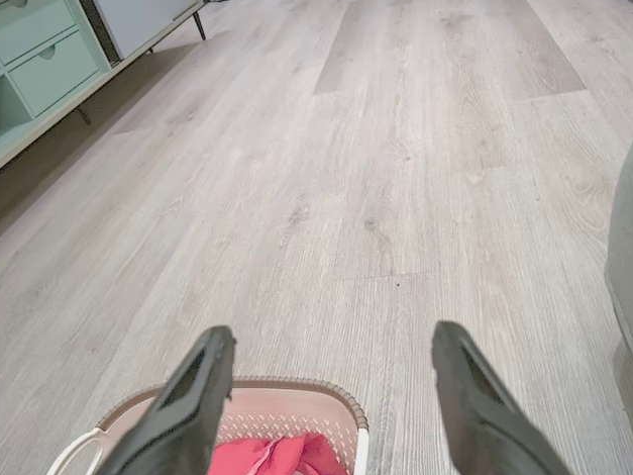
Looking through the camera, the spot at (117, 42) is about 1.95 metres away.
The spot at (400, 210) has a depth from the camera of 1.00 metres.
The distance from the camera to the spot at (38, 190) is 1.62 metres.
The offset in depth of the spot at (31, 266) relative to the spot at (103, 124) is -0.80 metres.
